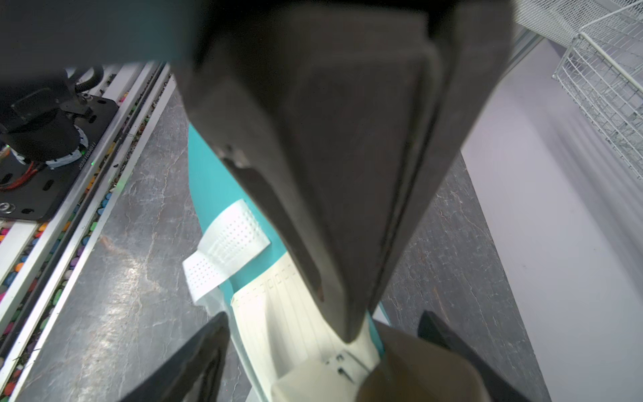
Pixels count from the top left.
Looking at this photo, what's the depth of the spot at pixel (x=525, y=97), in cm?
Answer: 49.0
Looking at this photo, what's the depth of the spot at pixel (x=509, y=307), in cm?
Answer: 43.7
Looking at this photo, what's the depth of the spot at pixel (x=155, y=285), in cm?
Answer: 28.4
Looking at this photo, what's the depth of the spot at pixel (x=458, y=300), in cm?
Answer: 40.8
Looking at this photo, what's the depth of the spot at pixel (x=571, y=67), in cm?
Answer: 30.1
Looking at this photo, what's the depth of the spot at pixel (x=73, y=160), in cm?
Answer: 31.2
